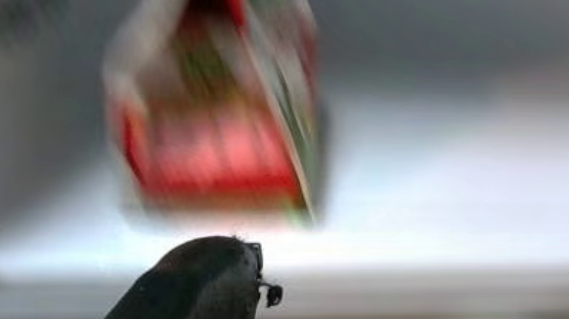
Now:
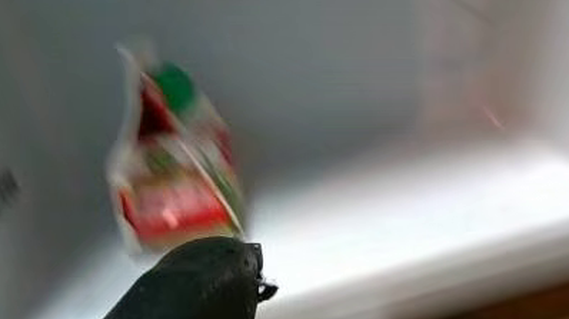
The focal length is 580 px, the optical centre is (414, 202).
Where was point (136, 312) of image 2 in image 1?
on the gripper
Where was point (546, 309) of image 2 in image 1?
out of view
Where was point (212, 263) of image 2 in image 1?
on the gripper
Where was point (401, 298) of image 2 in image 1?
[566, 307]
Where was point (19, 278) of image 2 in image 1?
[43, 132]
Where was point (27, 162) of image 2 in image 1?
out of view
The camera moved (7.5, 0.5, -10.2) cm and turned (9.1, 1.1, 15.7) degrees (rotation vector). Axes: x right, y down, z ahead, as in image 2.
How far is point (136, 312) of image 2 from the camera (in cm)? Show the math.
Match in image 1: it moves with the camera, so can't triangulate
Depth by eye ≈ 6.9 cm
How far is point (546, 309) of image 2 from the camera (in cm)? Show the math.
Match in image 1: out of view, so can't triangulate
Depth by eye ≈ 33.4 cm
